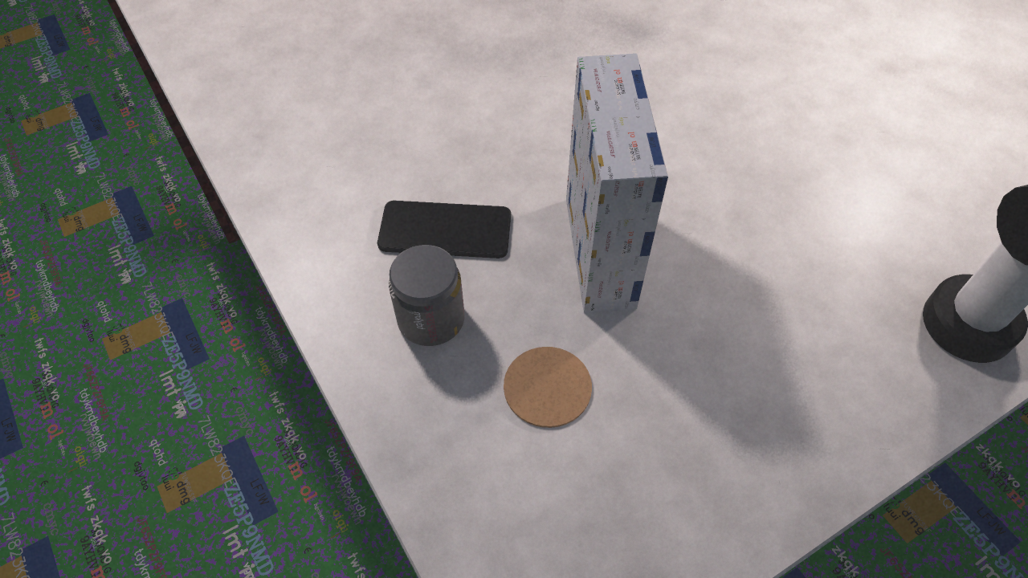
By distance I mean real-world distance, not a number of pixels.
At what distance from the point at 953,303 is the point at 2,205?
2.062 meters

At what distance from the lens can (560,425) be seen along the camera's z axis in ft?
2.697

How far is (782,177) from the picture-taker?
1012mm

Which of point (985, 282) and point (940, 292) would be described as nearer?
point (985, 282)

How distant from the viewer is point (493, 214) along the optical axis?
3.179 feet

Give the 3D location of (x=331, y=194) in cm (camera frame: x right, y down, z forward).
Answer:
(-22.8, -11.8, 99.8)

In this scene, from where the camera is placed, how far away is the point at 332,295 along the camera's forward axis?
915 millimetres

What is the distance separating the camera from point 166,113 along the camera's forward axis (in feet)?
5.070

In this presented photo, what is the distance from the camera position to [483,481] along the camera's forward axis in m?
0.793

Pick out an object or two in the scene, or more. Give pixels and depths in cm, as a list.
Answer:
- box (613, 181): 71.5 cm
- phone (446, 228): 95.8 cm

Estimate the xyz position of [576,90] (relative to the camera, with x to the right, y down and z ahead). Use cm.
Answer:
(6.5, -20.7, 83.1)

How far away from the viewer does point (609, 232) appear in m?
0.778

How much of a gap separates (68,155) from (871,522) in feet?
6.758

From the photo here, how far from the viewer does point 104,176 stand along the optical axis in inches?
79.22

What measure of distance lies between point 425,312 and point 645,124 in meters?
0.286

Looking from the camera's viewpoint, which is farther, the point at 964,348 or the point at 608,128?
the point at 964,348

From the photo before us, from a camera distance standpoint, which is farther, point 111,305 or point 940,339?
point 111,305

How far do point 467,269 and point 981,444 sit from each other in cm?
125.0
